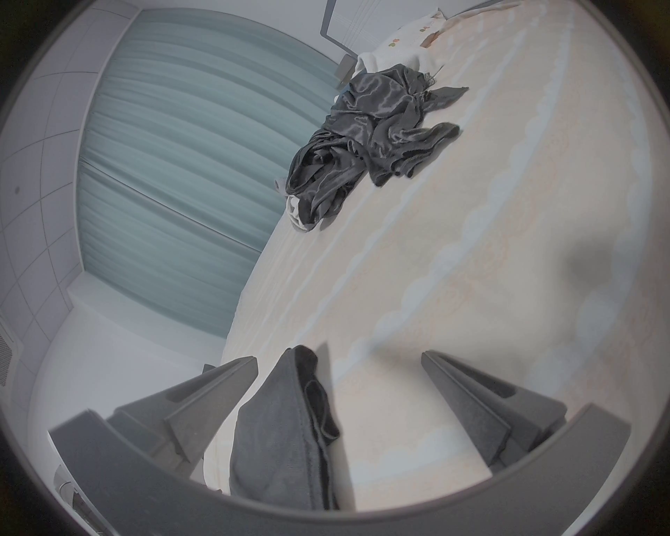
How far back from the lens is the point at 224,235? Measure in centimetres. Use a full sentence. The z-distance from the camera to the point at 224,235 is 149.3 centimetres.
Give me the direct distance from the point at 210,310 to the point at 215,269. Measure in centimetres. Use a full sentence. The straight-line distance between the point at 210,310 and the point at 215,269 is 65.7 centimetres.
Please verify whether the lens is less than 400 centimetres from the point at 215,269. yes
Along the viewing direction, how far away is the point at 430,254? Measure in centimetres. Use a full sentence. Looking through the camera, the point at 430,254 is about 10.7 centimetres away.
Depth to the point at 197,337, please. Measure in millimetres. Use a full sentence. The point at 197,337 has a depth from the camera of 2034 millimetres.
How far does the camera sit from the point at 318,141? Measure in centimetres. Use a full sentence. From the viewpoint of this photo, the point at 318,141 is 28.3 centimetres away.
